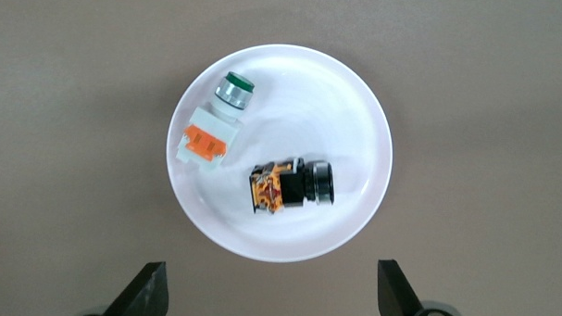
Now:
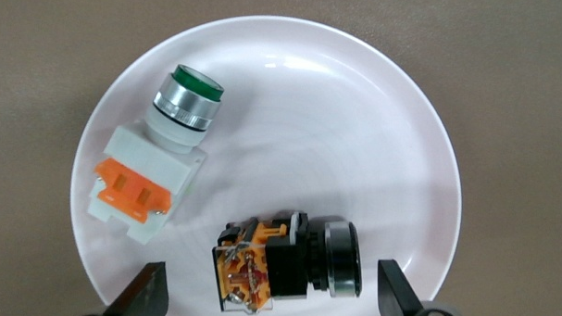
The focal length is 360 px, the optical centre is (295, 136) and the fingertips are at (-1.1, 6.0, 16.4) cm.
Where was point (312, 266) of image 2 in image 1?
[306, 185]
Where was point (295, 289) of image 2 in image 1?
[297, 199]
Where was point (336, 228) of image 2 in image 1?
[320, 166]
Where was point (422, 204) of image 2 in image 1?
[371, 152]
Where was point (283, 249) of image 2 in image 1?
[290, 175]
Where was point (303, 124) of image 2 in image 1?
[301, 105]
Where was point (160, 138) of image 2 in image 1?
[220, 113]
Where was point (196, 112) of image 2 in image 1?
[240, 98]
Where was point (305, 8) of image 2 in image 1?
[300, 36]
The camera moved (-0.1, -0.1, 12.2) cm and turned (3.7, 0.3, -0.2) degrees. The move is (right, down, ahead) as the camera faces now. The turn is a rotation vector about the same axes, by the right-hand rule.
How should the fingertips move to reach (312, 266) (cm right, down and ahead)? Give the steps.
In image 1: (306, 185)
Lens distortion: small
With the camera's turn undone = (306, 185) rotated by (-3.7, -0.3, 0.2) degrees = (304, 209)
Parallax in y = 209 − 266 = -57 px
Pixels from centre = 209 − 136 = 73 px
Depth = (focal length × move down − pixels from centre × move ahead) ÷ parallax = (360 × (-0.1) − 73 × 12.2) ÷ (-57) = (-36 − 890.6) ÷ (-57) = -926.6 ÷ (-57) = 16.3 cm
Right of the camera = (x − centre x) × depth ÷ focal length = (312 − 295) × 16.3 ÷ 360 = 0.8 cm
Down from the camera = (y − centre y) × depth ÷ focal length = (266 − 136) × 16.3 ÷ 360 = 5.9 cm
From the fingertips = (right, down, depth) − fingertips = (0.8, 5.9, 16.3) − (-1.1, 6.0, 16.4) = (1.9, -0.1, -0.1) cm
Between the fingers? yes
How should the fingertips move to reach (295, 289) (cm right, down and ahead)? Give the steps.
In image 1: (297, 199)
Lens distortion: small
With the camera's turn undone = (297, 199) rotated by (-3.7, -0.3, 0.2) degrees = (295, 223)
Parallax in y = 223 − 289 = -66 px
Pixels from centre = 223 − 136 = 87 px
Depth = (focal length × move down − pixels from centre × move ahead) ÷ parallax = (360 × (-0.1) − 87 × 12.2) ÷ (-66) = (-36 − 1061.4) ÷ (-66) = -1097.4 ÷ (-66) = 16.6 cm
Right of the camera = (x − centre x) × depth ÷ focal length = (295 − 295) × 16.6 ÷ 360 = 0.0 cm
Down from the camera = (y − centre y) × depth ÷ focal length = (289 − 136) × 16.6 ÷ 360 = 7.1 cm
From the fingertips = (right, down, depth) − fingertips = (0.0, 7.1, 16.6) − (-1.1, 6.0, 16.4) = (1.1, 1.1, 0.2) cm
Between the fingers? maybe
